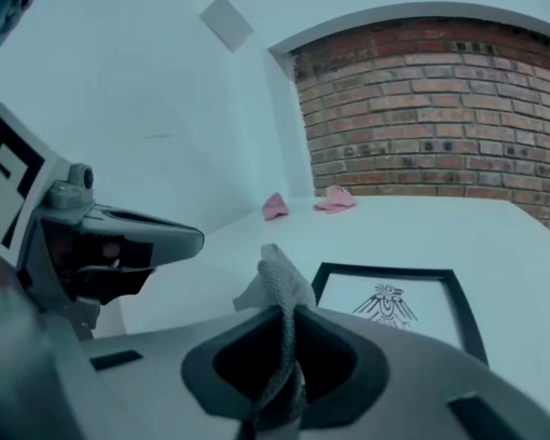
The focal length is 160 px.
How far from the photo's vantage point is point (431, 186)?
1.530 feet

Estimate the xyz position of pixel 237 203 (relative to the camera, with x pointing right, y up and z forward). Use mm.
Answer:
(-144, 65, 624)

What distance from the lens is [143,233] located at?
9.3cm

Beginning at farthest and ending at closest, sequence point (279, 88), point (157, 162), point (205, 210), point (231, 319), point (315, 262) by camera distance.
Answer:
point (279, 88)
point (205, 210)
point (157, 162)
point (315, 262)
point (231, 319)

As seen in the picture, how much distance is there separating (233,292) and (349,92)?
78.1 cm

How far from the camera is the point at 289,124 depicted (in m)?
0.632

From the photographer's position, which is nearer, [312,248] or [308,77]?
[312,248]

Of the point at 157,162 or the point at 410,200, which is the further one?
the point at 157,162

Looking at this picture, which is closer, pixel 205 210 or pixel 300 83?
pixel 205 210

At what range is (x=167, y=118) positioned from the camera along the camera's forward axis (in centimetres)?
40.1

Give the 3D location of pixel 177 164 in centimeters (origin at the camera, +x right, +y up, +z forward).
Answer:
(-29.2, 16.6, 44.2)

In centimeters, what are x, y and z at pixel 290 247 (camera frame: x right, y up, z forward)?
(2.6, -4.7, 27.2)

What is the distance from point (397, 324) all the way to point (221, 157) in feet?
2.061

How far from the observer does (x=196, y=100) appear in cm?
46.5

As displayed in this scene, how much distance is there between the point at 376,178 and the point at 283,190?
1.295ft

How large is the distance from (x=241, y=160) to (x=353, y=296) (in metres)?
0.622

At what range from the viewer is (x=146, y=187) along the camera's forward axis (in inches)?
14.81

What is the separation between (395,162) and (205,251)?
713mm

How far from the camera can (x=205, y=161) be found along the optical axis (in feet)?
1.682

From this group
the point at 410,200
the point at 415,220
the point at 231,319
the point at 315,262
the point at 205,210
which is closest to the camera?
the point at 231,319

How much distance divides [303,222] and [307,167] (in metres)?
0.465

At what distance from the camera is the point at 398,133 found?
0.482 meters

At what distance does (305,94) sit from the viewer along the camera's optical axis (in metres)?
0.631
